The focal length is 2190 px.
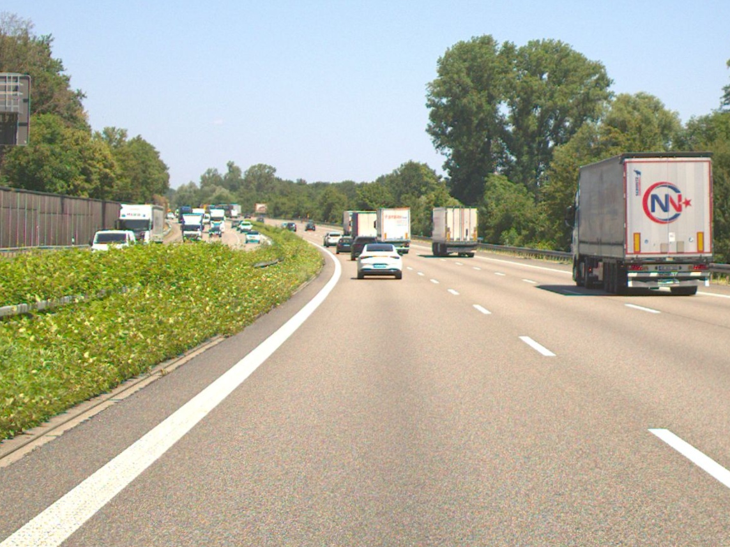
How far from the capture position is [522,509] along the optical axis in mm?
12474

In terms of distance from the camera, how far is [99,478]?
1424cm

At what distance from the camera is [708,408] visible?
1994cm

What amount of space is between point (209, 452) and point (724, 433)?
14.0ft

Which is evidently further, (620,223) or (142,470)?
(620,223)

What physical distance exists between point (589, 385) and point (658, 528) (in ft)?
37.6

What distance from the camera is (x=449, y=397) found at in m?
21.4

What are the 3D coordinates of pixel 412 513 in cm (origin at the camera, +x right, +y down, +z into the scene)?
(28, 137, 1256)

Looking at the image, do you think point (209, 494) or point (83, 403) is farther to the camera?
point (83, 403)

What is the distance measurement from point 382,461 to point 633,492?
7.96 feet

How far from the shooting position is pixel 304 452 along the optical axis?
52.1 feet

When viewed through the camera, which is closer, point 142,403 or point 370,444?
point 370,444

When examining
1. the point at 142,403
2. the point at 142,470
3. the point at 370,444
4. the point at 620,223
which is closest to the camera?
the point at 142,470

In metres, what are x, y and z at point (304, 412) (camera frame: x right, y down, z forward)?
(-0.54, 1.22, 19.47)

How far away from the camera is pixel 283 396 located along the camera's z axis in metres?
21.7

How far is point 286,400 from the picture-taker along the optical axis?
20813 millimetres

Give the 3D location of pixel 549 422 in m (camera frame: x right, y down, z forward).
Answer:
(1.57, 1.26, 18.60)

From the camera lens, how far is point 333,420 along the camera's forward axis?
731 inches

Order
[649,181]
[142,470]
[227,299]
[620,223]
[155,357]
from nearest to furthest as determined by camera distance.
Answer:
1. [142,470]
2. [155,357]
3. [227,299]
4. [649,181]
5. [620,223]

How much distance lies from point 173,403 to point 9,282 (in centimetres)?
400

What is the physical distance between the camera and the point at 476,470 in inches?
575

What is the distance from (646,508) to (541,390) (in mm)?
9960

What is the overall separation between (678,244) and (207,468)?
47.3 meters
